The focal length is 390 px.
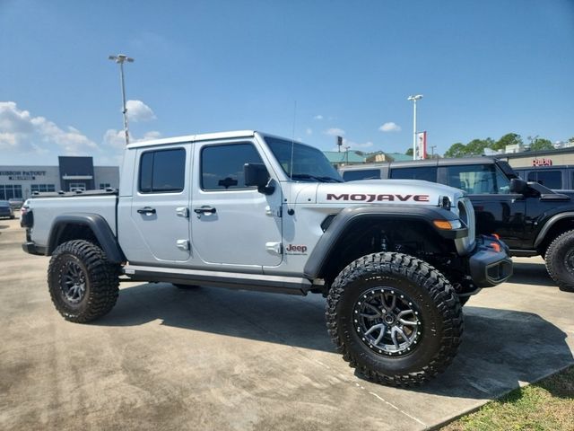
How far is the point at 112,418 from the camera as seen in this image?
2.51 metres

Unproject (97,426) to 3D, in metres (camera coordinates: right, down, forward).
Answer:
(-1.18, 1.31, 2.43)

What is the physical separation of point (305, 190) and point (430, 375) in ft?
5.54

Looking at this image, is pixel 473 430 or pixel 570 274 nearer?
pixel 473 430

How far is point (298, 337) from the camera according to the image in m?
3.90

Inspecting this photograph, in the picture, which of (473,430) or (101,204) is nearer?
(473,430)

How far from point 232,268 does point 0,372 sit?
2.05 m

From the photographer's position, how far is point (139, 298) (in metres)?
5.55

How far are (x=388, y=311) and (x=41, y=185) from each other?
198 ft

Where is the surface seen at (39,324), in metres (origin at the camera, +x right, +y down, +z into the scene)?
(-2.79, 1.23, 4.40)

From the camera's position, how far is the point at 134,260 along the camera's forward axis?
4.31 m

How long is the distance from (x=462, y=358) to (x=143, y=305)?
3.86 meters

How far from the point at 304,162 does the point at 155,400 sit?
2422 mm

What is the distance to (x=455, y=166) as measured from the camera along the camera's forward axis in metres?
6.39

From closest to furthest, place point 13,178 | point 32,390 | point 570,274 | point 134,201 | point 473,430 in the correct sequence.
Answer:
point 473,430 → point 32,390 → point 134,201 → point 570,274 → point 13,178

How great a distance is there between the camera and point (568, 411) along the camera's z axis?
2471 millimetres

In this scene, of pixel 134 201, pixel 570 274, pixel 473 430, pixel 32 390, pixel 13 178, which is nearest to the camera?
pixel 473 430

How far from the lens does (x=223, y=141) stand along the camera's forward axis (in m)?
3.80

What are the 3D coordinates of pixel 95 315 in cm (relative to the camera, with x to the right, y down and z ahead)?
(-212, 111, 433)

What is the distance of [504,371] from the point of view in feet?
10.1

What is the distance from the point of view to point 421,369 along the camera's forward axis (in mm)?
2738

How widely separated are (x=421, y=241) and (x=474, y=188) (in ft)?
11.4

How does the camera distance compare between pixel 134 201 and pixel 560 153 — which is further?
pixel 560 153
